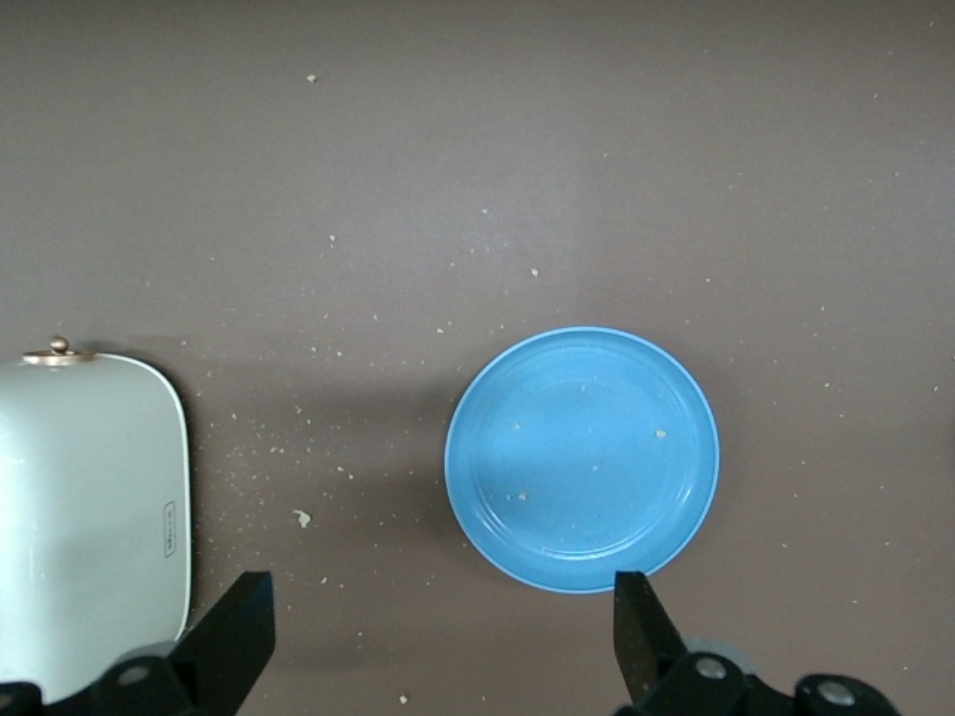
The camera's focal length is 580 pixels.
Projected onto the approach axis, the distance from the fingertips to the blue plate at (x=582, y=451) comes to 26.9 cm.
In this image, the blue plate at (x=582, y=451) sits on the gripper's right.
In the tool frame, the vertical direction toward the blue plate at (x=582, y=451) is down.
